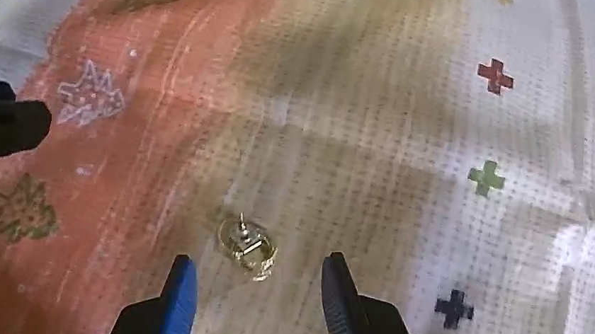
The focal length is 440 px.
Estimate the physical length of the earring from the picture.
2.8 cm.

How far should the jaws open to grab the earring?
1.7 cm.

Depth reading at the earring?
17.3 cm.

